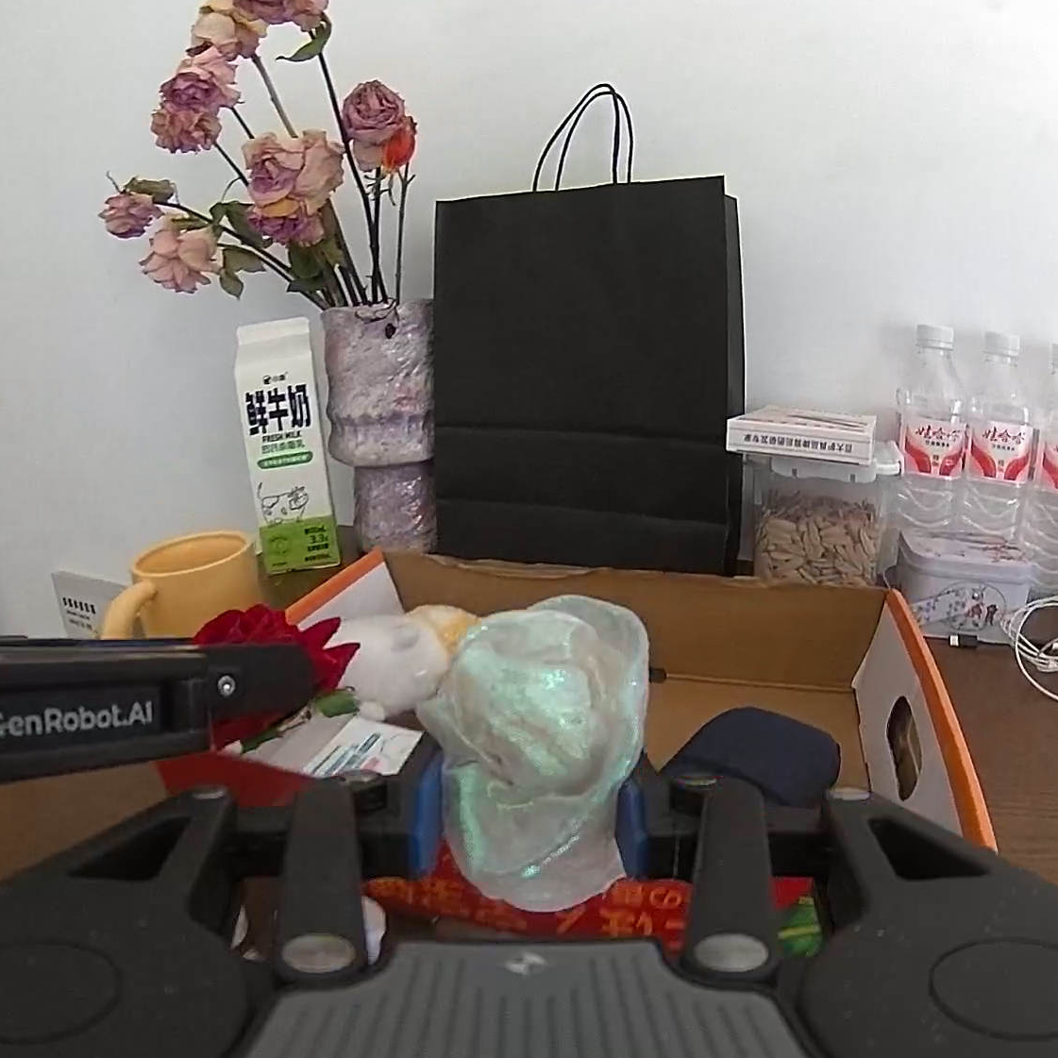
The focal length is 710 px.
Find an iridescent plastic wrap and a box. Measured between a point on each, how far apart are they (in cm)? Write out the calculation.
Iridescent plastic wrap: pixel (539, 711), depth ≈ 12.1 cm
Box: pixel (964, 583), depth ≈ 44.0 cm
Gap in the image plane ≈ 31.5 cm
Depth gap = 44.0 - 12.1 = 31.9 cm
Distance = sqrt(gap in the image plane^2 + depth gap^2) = sqrt(31.5^2 + 31.9^2) = 44.8 cm
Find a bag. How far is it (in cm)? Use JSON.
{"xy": [586, 315], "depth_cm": 51.3}
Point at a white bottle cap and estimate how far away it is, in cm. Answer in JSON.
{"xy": [928, 336], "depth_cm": 47.8}
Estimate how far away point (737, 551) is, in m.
0.551
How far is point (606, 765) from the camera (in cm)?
11.8
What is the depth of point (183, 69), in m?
0.391
